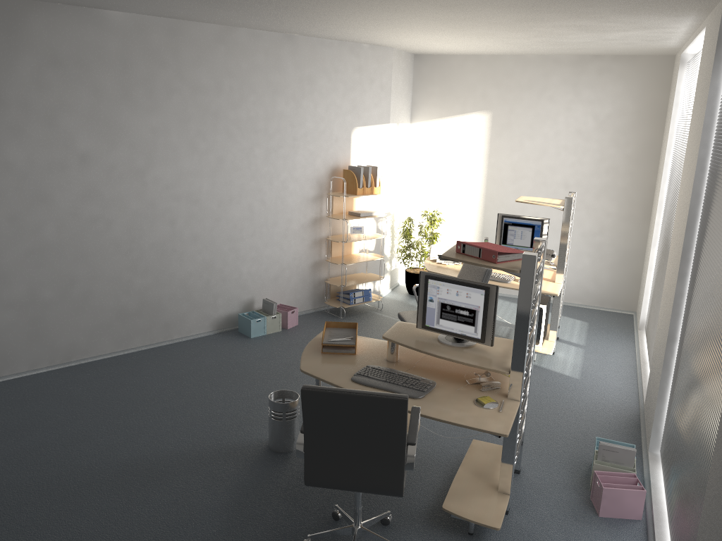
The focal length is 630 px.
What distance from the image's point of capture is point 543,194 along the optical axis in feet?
25.3

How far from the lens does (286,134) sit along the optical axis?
6.50m

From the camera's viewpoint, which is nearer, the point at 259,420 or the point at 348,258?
the point at 259,420

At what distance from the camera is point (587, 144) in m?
7.39

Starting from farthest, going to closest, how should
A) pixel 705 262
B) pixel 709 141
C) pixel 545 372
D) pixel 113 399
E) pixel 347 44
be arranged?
1. pixel 347 44
2. pixel 545 372
3. pixel 113 399
4. pixel 709 141
5. pixel 705 262

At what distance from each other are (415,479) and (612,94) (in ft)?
17.3

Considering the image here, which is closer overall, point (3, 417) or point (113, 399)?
point (3, 417)

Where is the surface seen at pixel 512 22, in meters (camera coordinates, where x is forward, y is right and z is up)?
(4.96, 1.20, 1.97)

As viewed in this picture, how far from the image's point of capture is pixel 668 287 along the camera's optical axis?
4.45m

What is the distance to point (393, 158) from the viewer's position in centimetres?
768

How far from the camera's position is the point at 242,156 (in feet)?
20.4

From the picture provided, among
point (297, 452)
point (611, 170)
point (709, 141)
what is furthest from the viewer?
point (611, 170)

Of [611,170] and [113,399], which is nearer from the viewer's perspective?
[113,399]

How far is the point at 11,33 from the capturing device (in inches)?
185

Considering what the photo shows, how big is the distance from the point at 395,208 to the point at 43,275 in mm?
4264

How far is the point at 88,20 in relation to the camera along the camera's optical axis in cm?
504

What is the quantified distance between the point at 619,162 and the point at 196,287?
16.4 ft

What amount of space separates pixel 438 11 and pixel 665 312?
8.92 ft

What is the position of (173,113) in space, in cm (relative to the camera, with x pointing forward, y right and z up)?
(566, -170, 142)

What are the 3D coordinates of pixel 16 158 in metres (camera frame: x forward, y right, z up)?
(4.90, -2.70, 0.88)

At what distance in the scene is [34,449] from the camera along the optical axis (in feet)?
13.7

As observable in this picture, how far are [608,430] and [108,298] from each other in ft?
14.2

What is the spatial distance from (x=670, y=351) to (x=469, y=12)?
2754 mm
